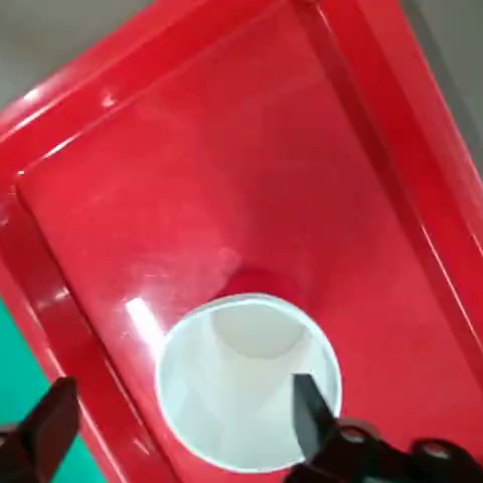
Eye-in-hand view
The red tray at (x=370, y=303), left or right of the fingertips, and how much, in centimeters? 10.2 cm right
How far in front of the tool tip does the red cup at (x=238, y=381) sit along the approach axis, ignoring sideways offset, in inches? 1.9 in
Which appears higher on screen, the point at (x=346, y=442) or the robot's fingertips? the robot's fingertips
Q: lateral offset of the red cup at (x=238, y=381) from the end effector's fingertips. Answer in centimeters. 2.3 cm right
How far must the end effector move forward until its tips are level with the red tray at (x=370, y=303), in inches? 2.9 in
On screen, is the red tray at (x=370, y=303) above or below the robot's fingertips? above
